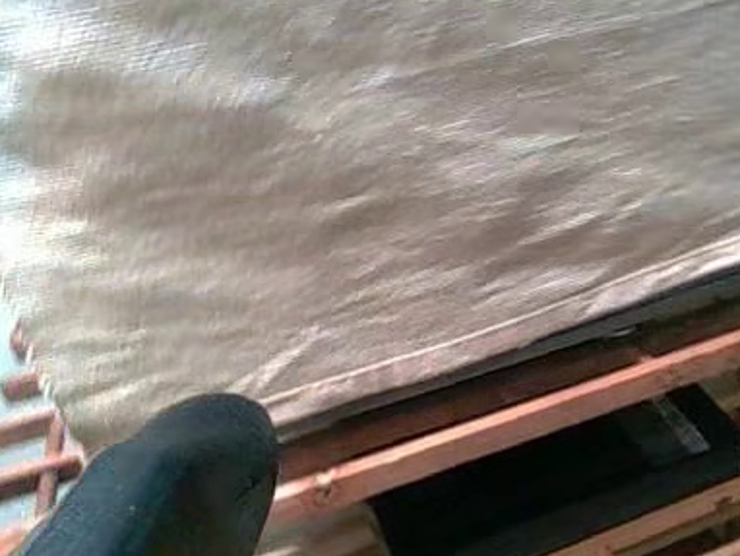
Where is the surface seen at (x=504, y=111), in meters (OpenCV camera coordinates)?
(0.048, -0.059, 0.285)

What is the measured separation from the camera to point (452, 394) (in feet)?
1.147

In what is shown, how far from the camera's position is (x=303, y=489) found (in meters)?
0.318

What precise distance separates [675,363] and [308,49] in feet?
0.698

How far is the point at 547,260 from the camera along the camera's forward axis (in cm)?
31.4

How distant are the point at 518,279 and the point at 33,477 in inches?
8.27

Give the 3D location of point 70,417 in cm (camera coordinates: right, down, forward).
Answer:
(-10.5, 5.0, 29.1)

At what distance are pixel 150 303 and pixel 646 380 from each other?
0.705 ft

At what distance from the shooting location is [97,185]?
265 millimetres

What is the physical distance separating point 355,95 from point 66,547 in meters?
0.222

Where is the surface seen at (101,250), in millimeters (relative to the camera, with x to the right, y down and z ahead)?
(-87, -8, 273)

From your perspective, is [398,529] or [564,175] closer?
[564,175]

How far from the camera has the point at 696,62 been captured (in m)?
0.300

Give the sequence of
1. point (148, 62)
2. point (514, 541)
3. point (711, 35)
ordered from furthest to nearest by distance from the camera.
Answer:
point (514, 541), point (711, 35), point (148, 62)

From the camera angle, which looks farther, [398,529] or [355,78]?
[398,529]

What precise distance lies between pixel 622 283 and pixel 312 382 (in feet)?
0.452

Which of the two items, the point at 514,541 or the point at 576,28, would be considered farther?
the point at 514,541

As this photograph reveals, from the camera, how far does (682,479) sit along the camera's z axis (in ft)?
1.555

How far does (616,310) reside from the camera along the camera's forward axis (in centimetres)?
34.3

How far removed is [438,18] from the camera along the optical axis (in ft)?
0.879

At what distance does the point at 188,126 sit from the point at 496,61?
0.345 feet

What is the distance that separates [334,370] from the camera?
0.309 m

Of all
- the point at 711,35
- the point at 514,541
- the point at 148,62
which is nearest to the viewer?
the point at 148,62
